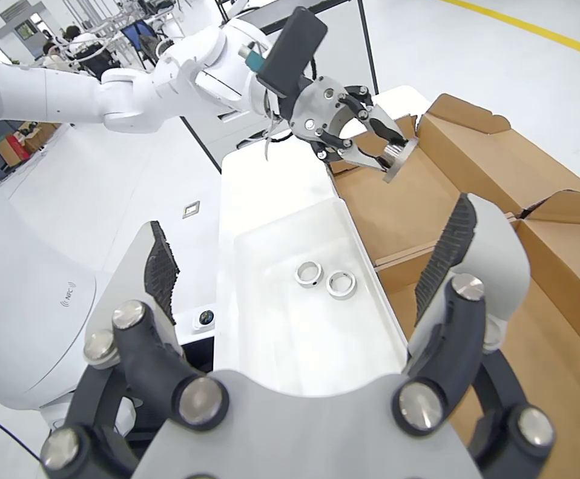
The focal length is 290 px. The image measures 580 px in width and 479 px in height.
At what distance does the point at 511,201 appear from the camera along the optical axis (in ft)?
1.284

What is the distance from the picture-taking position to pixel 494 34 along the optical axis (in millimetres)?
1953

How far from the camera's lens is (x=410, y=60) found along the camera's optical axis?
218.5cm

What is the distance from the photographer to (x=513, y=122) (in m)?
1.436

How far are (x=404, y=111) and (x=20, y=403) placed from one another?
0.901 m

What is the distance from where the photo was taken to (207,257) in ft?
5.504

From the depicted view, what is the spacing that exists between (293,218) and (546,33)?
8.745 ft

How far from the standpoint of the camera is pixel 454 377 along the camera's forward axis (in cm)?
6.2

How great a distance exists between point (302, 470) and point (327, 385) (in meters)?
0.391

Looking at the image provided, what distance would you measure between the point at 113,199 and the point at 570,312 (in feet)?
9.309

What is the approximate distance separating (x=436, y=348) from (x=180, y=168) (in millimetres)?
2601

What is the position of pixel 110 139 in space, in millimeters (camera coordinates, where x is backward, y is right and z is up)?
(-3430, -2116, 1161)

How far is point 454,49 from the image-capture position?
203.6 cm

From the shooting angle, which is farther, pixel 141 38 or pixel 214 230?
pixel 141 38

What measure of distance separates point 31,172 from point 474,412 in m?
4.932

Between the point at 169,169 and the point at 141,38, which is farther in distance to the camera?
the point at 141,38

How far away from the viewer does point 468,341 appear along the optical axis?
0.065 metres

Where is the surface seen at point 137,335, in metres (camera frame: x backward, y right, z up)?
(-0.080, -0.039, -0.024)

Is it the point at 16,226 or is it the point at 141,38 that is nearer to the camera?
the point at 16,226

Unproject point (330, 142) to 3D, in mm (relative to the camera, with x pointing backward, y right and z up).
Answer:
(-304, 39, 104)

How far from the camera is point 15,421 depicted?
1.534m

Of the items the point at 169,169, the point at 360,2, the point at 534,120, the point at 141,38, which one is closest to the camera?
the point at 360,2

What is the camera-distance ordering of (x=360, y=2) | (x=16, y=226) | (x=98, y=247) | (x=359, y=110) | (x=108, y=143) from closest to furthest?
(x=359, y=110) → (x=16, y=226) → (x=360, y=2) → (x=98, y=247) → (x=108, y=143)
